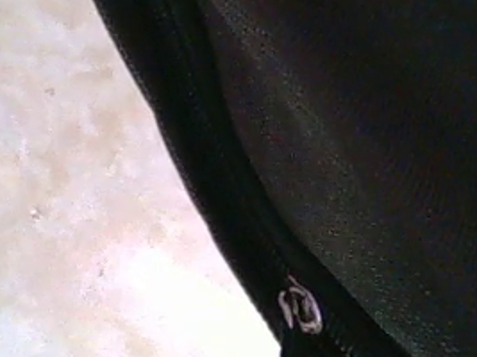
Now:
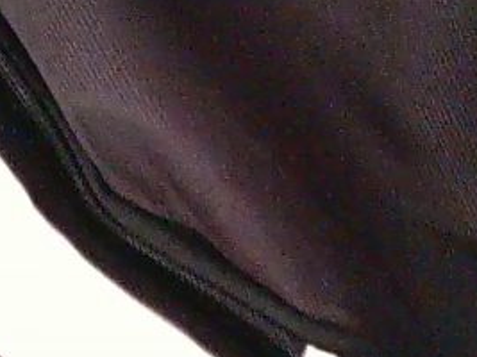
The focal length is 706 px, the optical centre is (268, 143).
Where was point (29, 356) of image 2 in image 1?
out of view
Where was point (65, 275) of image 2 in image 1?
out of view
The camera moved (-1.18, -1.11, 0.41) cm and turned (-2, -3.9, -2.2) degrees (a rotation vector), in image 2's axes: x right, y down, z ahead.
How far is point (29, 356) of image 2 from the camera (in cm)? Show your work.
Same point in image 1: out of view, so can't triangulate
Depth by eye ~ 30.2 cm
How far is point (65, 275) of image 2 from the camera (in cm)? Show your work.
Same point in image 1: out of view, so can't triangulate
Depth by eye ~ 29.4 cm
